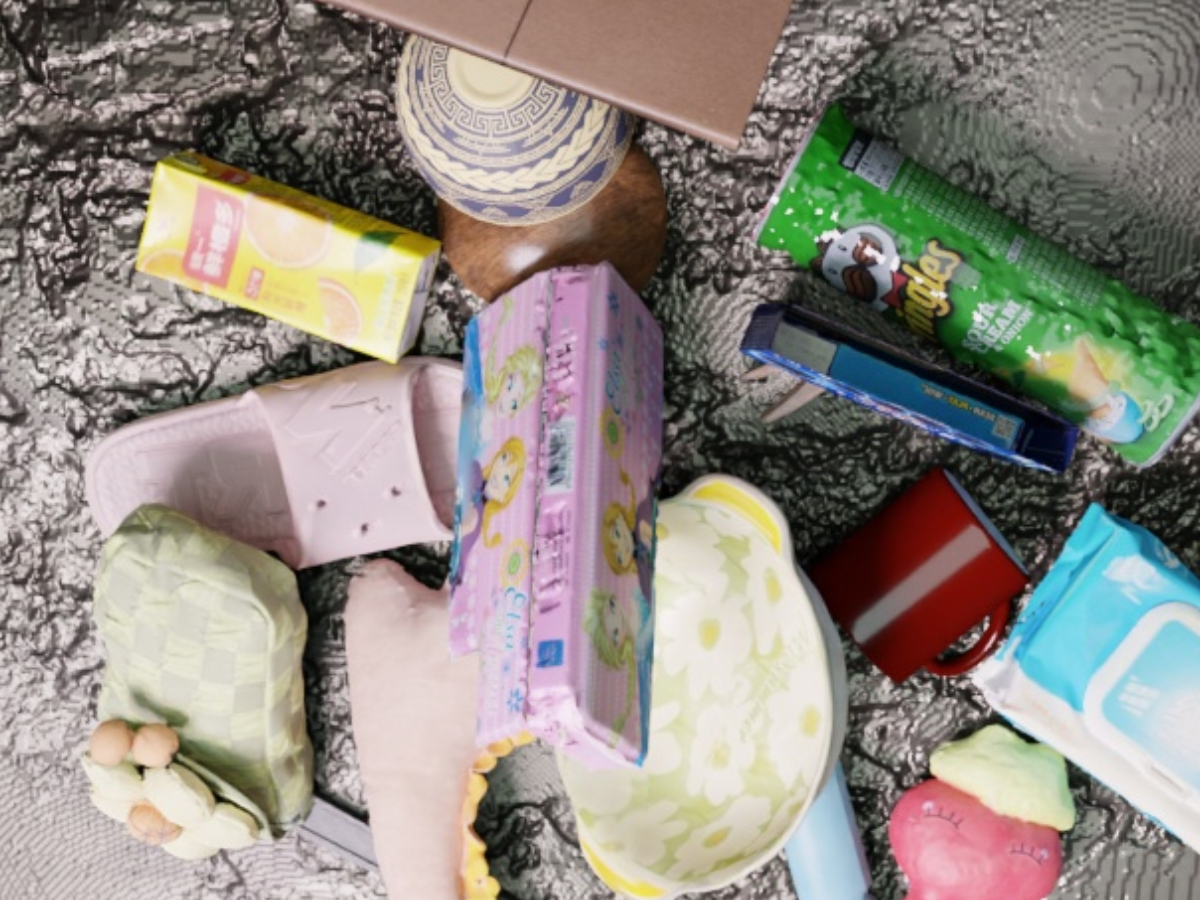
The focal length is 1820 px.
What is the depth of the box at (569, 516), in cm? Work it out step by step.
Edges: (569, 266), (549, 744)
Actual size ~ 22.4 cm
Apparent size = sqrt((569 - 549)**2 + (744 - 266)**2) = 478 px
Depth = focal length * actual size / apparent size = 1820 * 22.4 / 478 = 85.3 cm
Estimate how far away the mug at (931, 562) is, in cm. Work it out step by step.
Edges: (855, 645), (1000, 533)
Actual size ~ 9.1 cm
Apparent size = sqrt((1000 - 855)**2 + (645 - 533)**2) = 183 px
Depth = focal length * actual size / apparent size = 1820 * 9.1 / 183 = 90.5 cm
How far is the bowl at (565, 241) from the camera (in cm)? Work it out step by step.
Edges: (446, 260), (666, 195)
Actual size ~ 11.1 cm
Apparent size = sqrt((666 - 446)**2 + (260 - 195)**2) = 229 px
Depth = focal length * actual size / apparent size = 1820 * 11.1 / 229 = 88.2 cm
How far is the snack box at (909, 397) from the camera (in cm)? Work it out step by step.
Edges: (749, 323), (1071, 457)
Actual size ~ 16.4 cm
Apparent size = sqrt((1071 - 749)**2 + (457 - 323)**2) = 349 px
Depth = focal length * actual size / apparent size = 1820 * 16.4 / 349 = 85.5 cm
